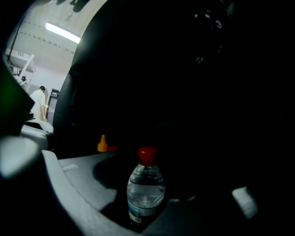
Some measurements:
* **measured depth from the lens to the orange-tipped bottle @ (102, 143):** 16 cm
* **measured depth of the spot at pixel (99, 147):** 16 cm
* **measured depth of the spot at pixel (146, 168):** 9 cm
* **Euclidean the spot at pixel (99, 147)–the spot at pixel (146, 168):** 15 cm
